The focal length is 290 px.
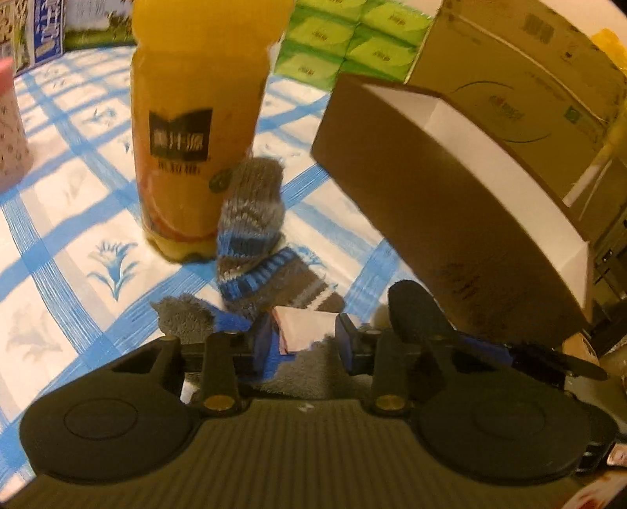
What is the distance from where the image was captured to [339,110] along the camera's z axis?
300mm

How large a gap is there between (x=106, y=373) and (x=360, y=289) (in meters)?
0.22

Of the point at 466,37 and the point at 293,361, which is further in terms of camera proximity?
the point at 466,37

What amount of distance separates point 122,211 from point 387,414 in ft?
0.87

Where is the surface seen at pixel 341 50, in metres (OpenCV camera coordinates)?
(0.072, -0.399, 0.492)

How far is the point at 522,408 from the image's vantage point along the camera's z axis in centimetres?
4.7

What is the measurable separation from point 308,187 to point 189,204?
0.551 ft

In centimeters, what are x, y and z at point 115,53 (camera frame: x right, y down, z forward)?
(-46.0, -47.1, 47.7)

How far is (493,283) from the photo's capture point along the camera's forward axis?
212mm

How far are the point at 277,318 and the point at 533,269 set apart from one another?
0.20m

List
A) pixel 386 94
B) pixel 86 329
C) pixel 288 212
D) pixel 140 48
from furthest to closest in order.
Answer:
1. pixel 386 94
2. pixel 288 212
3. pixel 86 329
4. pixel 140 48

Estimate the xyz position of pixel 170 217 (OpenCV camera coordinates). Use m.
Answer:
(-0.093, -0.021, 0.186)

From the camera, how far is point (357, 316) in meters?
0.23

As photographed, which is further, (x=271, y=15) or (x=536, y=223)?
(x=536, y=223)

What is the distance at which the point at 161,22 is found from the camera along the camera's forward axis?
0.308 ft

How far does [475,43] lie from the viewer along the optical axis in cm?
37.1

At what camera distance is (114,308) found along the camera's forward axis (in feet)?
0.58

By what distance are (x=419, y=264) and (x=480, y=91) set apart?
409 mm

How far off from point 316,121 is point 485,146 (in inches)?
11.00

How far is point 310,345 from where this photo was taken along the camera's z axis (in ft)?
0.53

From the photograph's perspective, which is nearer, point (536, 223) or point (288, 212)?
point (288, 212)

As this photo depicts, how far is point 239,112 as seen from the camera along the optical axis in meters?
0.15

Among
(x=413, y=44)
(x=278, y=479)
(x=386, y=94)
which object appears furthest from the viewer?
(x=413, y=44)
